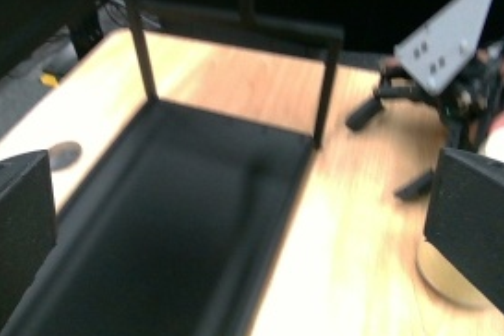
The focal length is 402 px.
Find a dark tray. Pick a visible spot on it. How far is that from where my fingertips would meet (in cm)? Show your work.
Where the fingertips would meet: pixel (229, 167), depth ≈ 11.4 cm
Dark tray: pixel (174, 224), depth ≈ 35.2 cm
Forward = object depth - fingertip depth = 35.2 - 11.4 = 23.8 cm
Right of the fingertips ≈ -2.9 cm
Down from the fingertips ≈ 6.6 cm
Total distance = sqrt(forward^2 + right^2 + down^2) = sqrt(23.8^2 + (-2.9)^2 + 6.6^2) = 24.9 cm
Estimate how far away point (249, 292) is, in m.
0.308
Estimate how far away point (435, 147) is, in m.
0.390
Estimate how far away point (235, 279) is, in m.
0.315
